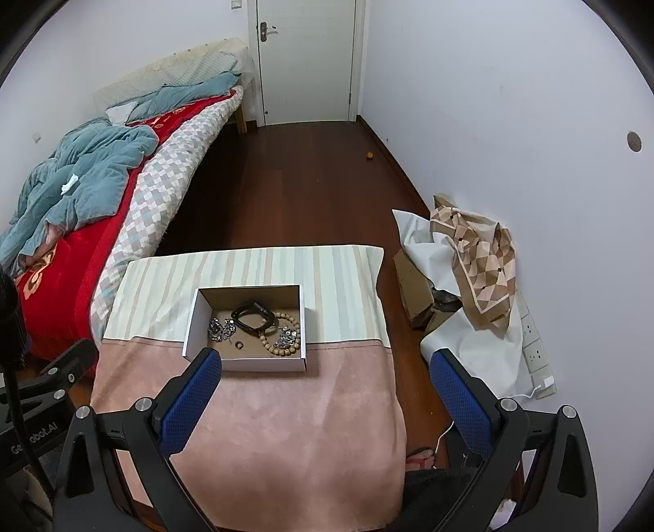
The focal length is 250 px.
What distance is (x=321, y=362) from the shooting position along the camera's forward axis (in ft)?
1.27

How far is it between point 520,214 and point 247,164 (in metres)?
1.60

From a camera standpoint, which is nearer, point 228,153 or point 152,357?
point 152,357

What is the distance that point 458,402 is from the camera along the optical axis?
0.08 meters

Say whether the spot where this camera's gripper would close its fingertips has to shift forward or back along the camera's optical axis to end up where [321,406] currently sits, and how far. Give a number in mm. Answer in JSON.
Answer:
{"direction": "forward", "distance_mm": 218}

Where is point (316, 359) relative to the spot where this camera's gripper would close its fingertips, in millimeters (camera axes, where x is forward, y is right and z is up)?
(262, -15, -94)

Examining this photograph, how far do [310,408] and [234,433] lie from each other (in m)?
0.13

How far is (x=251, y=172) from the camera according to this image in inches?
58.92

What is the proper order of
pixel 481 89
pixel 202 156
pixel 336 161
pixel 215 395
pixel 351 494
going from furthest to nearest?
1. pixel 336 161
2. pixel 202 156
3. pixel 481 89
4. pixel 215 395
5. pixel 351 494

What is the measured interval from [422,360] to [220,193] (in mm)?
1371

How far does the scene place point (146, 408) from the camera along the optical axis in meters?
0.06

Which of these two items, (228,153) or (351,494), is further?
(228,153)

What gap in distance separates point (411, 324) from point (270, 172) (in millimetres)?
1238

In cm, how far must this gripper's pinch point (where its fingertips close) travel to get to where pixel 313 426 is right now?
27.1

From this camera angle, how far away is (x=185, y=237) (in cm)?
114.7

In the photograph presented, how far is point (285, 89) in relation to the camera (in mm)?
1730

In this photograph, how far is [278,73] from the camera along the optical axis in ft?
5.21

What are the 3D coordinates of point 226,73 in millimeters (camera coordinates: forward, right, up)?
(1349, -757, 1578)

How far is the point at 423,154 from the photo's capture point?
1.11 metres

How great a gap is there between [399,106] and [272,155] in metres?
0.94

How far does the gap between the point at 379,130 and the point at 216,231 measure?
4.554 ft

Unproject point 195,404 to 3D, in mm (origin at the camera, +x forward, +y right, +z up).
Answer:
(81, -51, -50)

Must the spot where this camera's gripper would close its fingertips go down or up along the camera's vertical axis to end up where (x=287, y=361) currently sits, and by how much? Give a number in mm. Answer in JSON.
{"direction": "down", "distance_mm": 78}

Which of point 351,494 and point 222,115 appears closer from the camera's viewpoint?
point 351,494

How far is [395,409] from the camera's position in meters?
0.36

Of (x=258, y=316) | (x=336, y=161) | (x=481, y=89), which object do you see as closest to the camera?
(x=258, y=316)

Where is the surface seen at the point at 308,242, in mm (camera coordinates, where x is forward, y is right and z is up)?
(1143, -74, 165)
